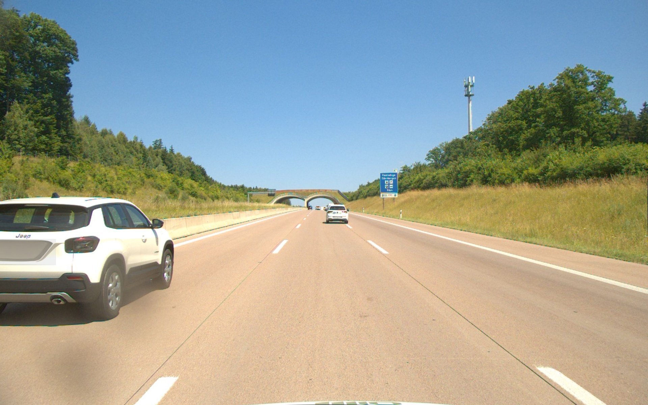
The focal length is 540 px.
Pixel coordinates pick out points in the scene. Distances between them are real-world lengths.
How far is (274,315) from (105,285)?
219 cm

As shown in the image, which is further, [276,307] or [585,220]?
[585,220]

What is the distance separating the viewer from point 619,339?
20.5 feet

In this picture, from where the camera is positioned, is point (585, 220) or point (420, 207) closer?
point (585, 220)

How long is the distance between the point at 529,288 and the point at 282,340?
5.80 meters

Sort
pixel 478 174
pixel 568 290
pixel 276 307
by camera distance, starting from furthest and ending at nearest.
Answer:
1. pixel 478 174
2. pixel 568 290
3. pixel 276 307

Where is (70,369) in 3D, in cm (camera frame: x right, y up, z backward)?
(-235, -148, -495)

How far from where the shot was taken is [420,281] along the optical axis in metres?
10.7

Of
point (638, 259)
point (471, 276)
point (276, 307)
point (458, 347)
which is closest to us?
point (458, 347)

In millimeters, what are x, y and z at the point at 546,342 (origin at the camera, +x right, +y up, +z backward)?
(2446, -1537, -6148)

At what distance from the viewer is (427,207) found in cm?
6823

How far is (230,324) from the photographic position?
6.93 m

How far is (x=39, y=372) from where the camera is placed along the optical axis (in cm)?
489

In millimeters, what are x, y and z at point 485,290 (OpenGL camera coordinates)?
(2799, -1561, -9794)

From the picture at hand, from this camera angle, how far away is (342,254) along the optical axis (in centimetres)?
1612

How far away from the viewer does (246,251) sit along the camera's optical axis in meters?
16.9

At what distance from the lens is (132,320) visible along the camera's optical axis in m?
7.02

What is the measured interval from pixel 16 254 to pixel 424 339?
4243 mm

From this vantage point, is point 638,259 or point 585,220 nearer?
point 638,259

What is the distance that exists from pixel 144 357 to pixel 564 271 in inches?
406

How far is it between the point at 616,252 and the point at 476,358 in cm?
1438

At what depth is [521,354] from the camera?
550 cm

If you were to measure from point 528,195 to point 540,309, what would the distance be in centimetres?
3528
